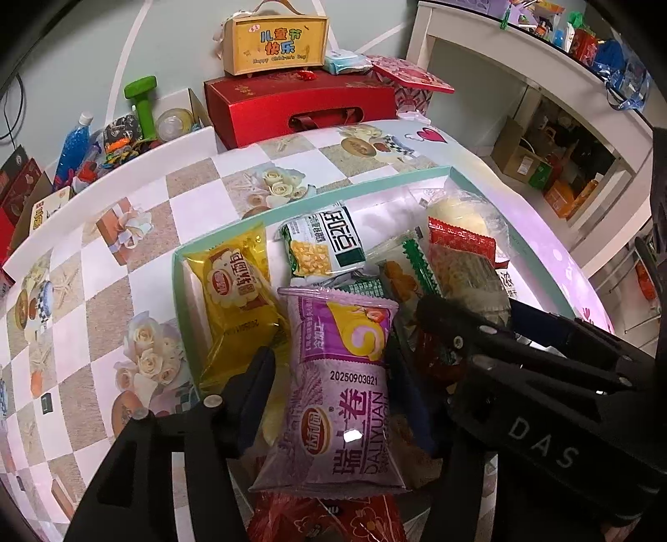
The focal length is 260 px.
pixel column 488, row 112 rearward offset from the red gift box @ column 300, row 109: 24.2 inches
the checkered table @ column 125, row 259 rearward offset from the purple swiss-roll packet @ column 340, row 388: 3.8 inches
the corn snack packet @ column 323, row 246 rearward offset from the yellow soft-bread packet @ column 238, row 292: 1.8 inches
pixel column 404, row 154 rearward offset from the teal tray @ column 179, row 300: 5.6 inches
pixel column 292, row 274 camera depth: 6.8 inches
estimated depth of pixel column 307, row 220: 7.3 inches
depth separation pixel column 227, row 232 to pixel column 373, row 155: 4.2 inches
